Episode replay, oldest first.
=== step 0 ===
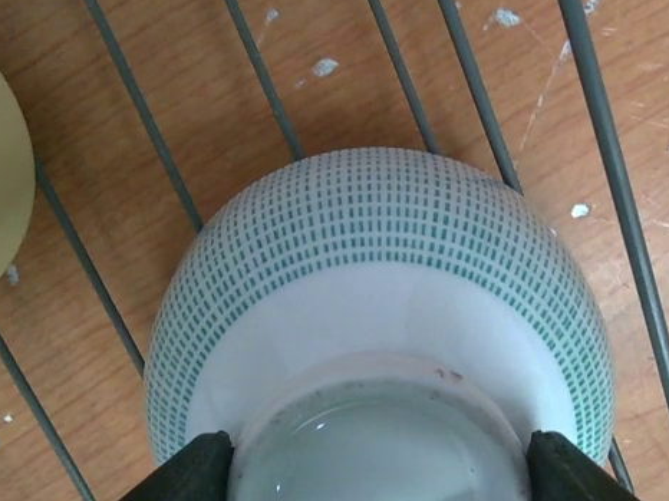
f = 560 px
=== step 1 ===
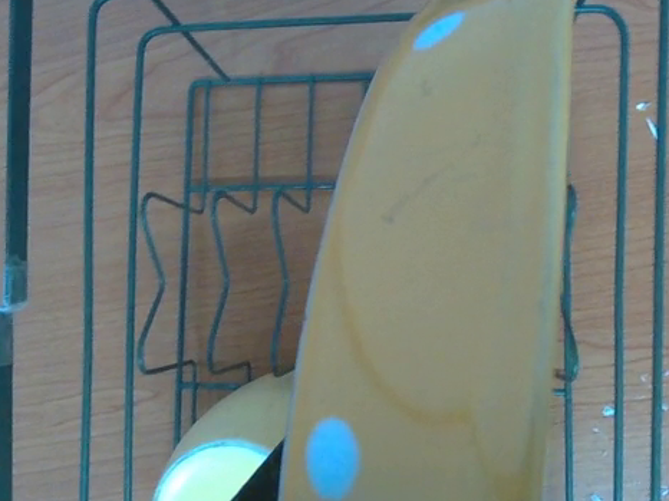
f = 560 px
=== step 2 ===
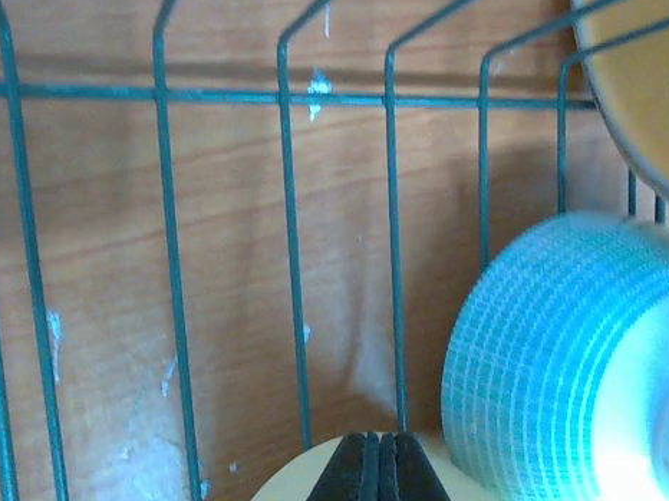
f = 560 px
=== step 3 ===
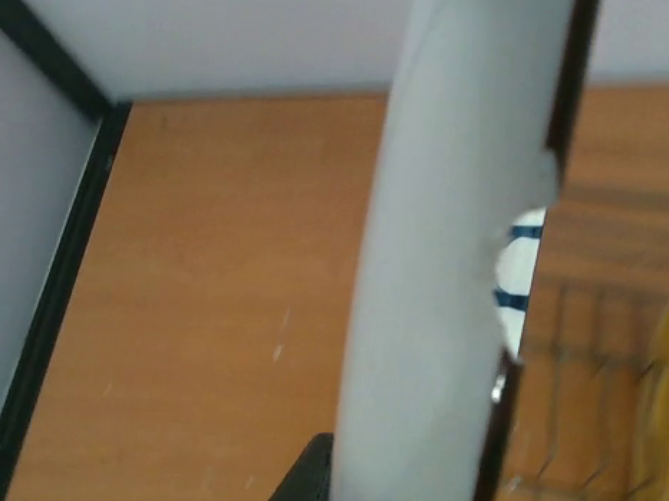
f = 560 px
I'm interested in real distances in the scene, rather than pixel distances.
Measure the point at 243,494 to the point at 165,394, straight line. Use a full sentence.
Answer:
In the real scene, the point at 243,494 and the point at 165,394 are separated by 0.115 m, point to point.
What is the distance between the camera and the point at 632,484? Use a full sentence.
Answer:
The point at 632,484 sits 0.384 m from the camera.
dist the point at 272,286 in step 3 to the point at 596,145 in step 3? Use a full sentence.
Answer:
In the real scene, the point at 272,286 in step 3 and the point at 596,145 in step 3 are separated by 0.332 m, point to point.
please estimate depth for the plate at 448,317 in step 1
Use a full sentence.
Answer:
The depth of the plate at 448,317 in step 1 is 0.065 m.
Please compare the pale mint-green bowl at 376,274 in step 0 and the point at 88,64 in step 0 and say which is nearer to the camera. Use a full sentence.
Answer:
Weighing the pale mint-green bowl at 376,274 in step 0 against the point at 88,64 in step 0 for camera distance, the nearer is the pale mint-green bowl at 376,274 in step 0.
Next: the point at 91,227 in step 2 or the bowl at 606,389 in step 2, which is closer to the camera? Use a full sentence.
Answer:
Of the point at 91,227 in step 2 and the bowl at 606,389 in step 2, the camera is closer to the bowl at 606,389 in step 2.
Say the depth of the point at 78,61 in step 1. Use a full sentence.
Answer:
The distance from the camera to the point at 78,61 in step 1 is 0.347 m.
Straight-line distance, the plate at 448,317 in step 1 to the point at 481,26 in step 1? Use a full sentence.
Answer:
From the plate at 448,317 in step 1 to the point at 481,26 in step 1 it is 0.040 m.
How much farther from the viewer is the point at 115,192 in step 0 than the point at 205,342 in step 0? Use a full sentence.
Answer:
The camera's distance to the point at 115,192 in step 0 is greater than its distance to the point at 205,342 in step 0 by 0.059 m.
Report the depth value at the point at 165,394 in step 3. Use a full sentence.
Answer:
Along the camera's viewing axis, the point at 165,394 in step 3 is 0.504 m out.
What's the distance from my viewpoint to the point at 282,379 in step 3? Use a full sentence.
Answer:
The range from the camera to the point at 282,379 in step 3 is 0.485 m.
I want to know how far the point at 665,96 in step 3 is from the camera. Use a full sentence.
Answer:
From where the picture was taken, the point at 665,96 in step 3 is about 0.520 m away.
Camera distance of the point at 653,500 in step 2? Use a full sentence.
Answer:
As far as I can tell, the point at 653,500 in step 2 is 0.124 m from the camera.
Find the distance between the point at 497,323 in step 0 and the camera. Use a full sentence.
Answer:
Relative to the camera, the point at 497,323 in step 0 sits at a depth of 0.091 m.
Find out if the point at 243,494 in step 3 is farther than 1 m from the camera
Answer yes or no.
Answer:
no
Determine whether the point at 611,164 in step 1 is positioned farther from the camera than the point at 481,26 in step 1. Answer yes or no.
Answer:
yes
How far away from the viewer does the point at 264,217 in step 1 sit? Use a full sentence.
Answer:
The estimated depth of the point at 264,217 in step 1 from the camera is 0.320 m.
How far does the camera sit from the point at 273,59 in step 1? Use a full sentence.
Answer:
The point at 273,59 in step 1 appears at a camera distance of 0.324 m.
